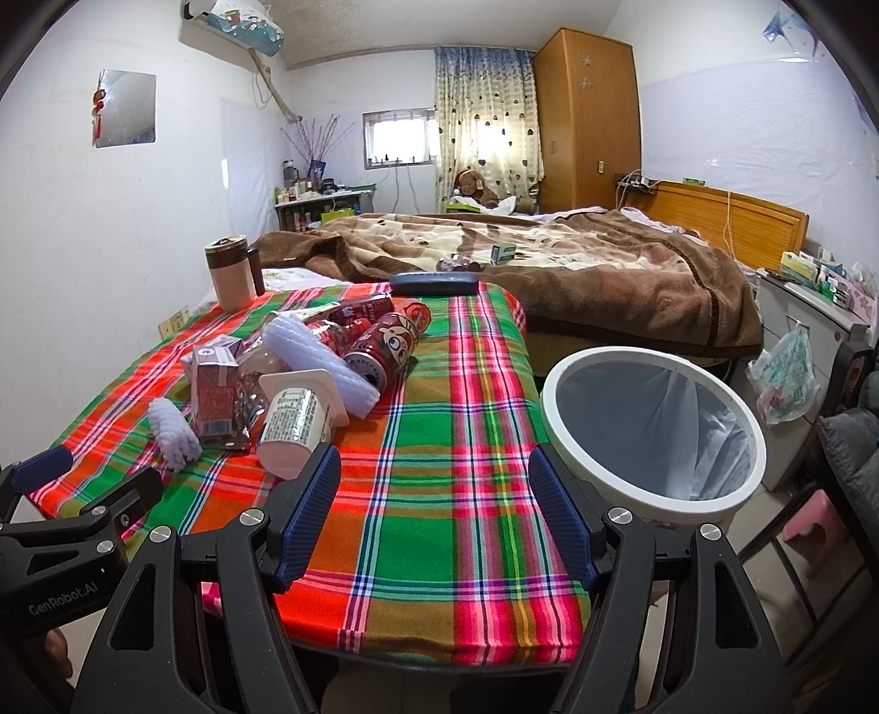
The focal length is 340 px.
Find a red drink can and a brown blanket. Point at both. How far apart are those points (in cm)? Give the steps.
Red drink can: at (383, 350), depth ≈ 29.2 cm
Brown blanket: at (608, 278), depth ≈ 74.6 cm
Gap across the image ≈ 52.8 cm
Depth gap = 74.6 − 29.2 = 45.4 cm
Total distance = √(gap across the image² + depth gap²) = √(52.8² + 45.4²) = 69.6 cm
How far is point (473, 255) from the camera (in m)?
1.046
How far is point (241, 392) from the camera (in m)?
0.261
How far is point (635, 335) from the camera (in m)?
0.741
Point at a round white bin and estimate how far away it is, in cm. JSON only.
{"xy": [666, 442], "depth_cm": 32.9}
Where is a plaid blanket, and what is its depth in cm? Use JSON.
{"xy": [434, 561], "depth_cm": 16.3}
